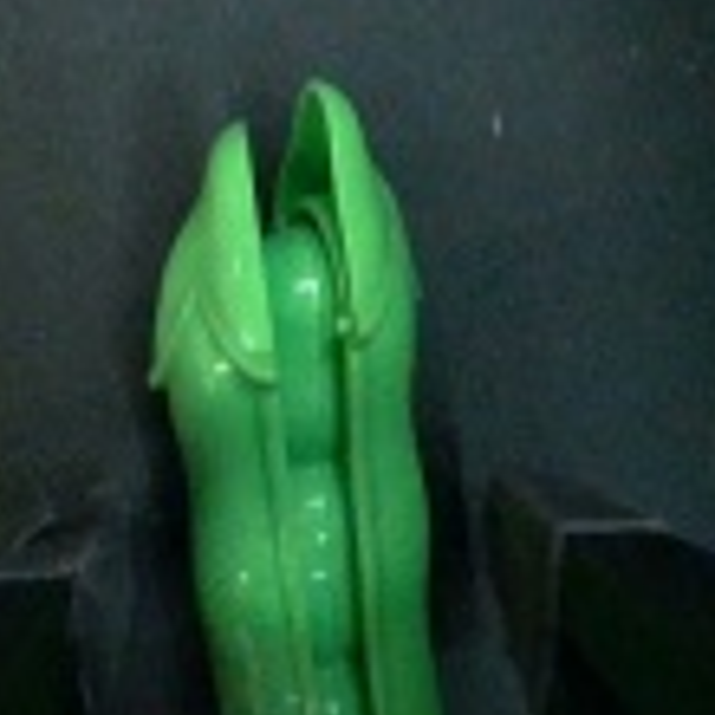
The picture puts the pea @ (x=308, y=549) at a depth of 13.3 cm.
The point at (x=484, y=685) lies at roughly 17.5 cm from the camera.
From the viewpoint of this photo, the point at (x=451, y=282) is 16.6 cm away.
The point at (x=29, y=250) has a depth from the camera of 15.0 cm.
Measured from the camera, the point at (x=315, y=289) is 13.1 cm away.
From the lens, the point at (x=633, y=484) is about 17.8 cm away.
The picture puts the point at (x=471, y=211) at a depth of 16.5 cm.
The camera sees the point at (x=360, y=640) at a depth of 13.7 cm.
